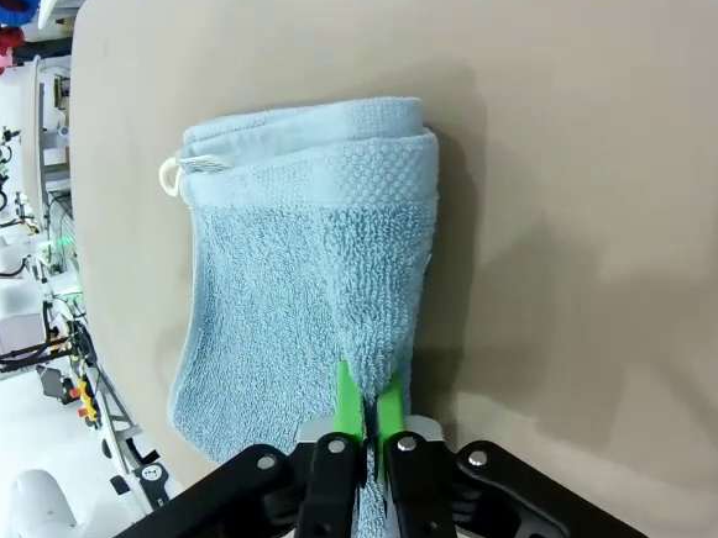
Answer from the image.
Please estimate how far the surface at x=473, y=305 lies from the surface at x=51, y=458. About 155.1 inches
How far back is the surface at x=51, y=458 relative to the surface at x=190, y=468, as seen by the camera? About 93.3 inches
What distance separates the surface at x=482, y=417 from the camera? About 5.9 inches
